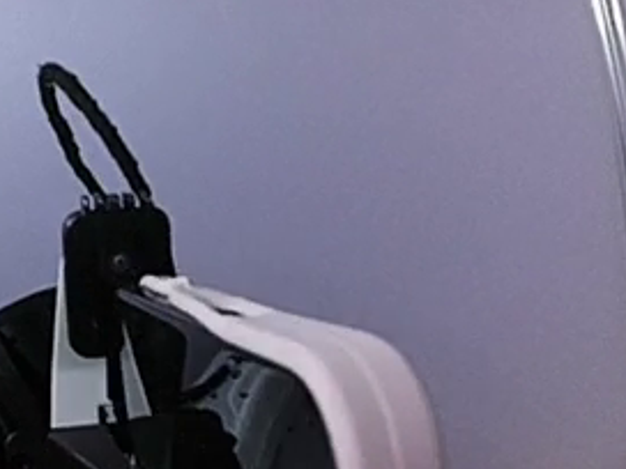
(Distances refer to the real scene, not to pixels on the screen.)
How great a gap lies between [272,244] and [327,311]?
0.08 m

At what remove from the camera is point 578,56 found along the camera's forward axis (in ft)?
2.65

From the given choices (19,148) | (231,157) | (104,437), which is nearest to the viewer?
(104,437)

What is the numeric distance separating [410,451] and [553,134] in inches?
30.36

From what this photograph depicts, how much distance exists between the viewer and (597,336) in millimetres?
815

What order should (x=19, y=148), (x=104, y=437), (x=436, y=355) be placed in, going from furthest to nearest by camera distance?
(x=436, y=355), (x=19, y=148), (x=104, y=437)

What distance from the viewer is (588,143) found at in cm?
81.0

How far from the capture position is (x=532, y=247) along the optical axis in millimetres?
787

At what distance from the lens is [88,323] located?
0.26m

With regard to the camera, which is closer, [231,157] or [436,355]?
[231,157]

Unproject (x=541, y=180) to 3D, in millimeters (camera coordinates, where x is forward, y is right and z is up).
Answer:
(790, 238, 55)

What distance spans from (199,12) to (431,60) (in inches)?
9.11

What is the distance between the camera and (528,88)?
0.79 metres

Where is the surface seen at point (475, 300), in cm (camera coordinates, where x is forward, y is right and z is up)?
(76.5, 16.1, -6.5)

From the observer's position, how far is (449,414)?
757 millimetres

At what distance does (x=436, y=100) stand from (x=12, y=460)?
0.59m

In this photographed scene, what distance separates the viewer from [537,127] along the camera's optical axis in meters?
0.79

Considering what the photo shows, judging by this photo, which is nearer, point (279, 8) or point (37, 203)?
point (37, 203)

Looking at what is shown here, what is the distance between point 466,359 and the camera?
2.502 ft

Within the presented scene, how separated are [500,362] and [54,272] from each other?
1.455ft

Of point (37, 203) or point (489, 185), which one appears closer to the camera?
point (37, 203)

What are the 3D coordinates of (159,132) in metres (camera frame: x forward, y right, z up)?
(0.669, -0.133, 0.089)
